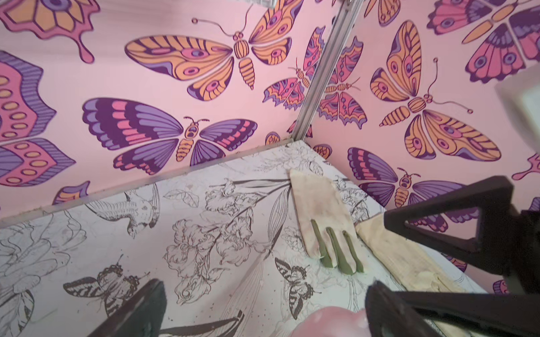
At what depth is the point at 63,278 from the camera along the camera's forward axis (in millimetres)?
284

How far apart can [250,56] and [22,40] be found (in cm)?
34.1

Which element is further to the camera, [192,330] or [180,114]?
[180,114]

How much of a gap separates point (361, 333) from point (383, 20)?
600 millimetres

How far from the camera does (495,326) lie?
0.091 metres

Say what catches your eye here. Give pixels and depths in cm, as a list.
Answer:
- pink cap (321,335): 16.6 cm

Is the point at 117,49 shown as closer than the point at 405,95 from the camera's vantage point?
Yes

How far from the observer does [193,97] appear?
43.8 cm

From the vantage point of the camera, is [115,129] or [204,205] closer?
[115,129]

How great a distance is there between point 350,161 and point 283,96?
274 millimetres

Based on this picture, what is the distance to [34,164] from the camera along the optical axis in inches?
12.56

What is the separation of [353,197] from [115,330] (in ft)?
1.955

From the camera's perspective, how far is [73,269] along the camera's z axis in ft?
0.962

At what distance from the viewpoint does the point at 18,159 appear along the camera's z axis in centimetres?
30.3

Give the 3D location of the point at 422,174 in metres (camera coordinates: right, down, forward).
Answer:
(0.373, 0.013, 0.554)

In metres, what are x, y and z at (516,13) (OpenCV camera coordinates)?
(0.416, -0.244, 0.381)

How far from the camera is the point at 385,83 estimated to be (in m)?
0.558

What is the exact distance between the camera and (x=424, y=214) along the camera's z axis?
173 mm
